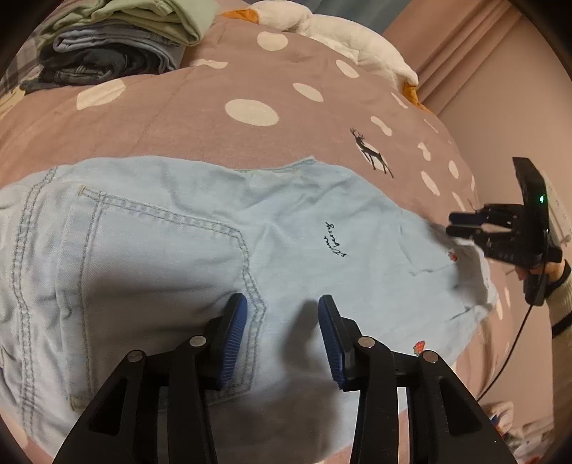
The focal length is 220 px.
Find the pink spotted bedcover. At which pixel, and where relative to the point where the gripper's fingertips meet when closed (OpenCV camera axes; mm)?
(214, 93), offset (-89, -225, 87)

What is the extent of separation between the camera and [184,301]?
0.098 meters

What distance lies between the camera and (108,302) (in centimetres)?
7.4

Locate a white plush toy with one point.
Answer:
(343,39)

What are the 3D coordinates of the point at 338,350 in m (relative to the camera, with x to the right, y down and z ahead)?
(0.020, 0.041, 0.077)

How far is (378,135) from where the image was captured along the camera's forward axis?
1.260 feet

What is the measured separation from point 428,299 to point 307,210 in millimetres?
161

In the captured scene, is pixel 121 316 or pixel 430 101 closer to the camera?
pixel 121 316

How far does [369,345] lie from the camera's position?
0.075 metres

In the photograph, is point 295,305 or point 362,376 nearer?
point 362,376

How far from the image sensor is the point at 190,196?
0.112 meters

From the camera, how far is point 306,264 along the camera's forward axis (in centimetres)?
14.4

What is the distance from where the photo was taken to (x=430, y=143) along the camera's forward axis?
1.741 ft

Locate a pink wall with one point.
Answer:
(501, 106)

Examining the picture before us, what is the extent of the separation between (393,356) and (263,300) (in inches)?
2.92

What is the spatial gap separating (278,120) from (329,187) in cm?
13.4

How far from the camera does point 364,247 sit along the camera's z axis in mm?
178

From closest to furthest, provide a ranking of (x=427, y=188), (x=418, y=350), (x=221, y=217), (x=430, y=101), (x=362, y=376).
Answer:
(x=362, y=376), (x=221, y=217), (x=418, y=350), (x=427, y=188), (x=430, y=101)

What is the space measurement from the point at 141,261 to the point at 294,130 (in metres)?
0.228

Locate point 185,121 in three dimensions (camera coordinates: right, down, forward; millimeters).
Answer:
(-97, -119, 173)
